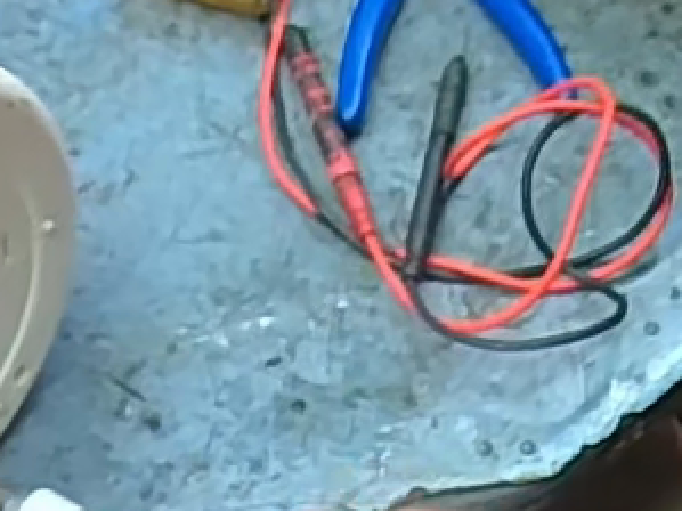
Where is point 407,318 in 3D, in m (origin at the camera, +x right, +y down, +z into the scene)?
(0.021, 0.020, 0.411)

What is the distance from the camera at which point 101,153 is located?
0.460 m

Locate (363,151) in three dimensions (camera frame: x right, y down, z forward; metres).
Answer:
(0.008, -0.035, 0.453)

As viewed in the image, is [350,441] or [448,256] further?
[448,256]

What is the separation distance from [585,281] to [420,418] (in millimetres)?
69

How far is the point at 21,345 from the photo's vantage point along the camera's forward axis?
0.378 meters

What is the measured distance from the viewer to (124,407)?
0.399m

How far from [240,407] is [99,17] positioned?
18.1cm

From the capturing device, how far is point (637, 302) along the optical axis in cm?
41.1

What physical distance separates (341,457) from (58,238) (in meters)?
0.103

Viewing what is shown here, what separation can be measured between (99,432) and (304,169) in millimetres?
114

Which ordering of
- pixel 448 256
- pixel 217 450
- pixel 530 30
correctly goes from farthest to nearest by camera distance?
pixel 530 30 > pixel 448 256 > pixel 217 450

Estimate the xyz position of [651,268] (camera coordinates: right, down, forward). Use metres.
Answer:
(0.098, 0.004, 0.418)

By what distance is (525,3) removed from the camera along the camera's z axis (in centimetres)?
48.1

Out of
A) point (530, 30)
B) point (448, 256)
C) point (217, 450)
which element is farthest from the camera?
point (530, 30)

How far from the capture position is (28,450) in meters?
0.390

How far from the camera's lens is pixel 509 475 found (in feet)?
1.241

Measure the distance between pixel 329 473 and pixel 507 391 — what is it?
5.9 cm

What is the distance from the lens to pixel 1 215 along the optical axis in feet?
1.140

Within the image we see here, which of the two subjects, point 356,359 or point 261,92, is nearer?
point 356,359

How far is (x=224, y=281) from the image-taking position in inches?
16.74

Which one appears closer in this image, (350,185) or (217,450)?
(217,450)
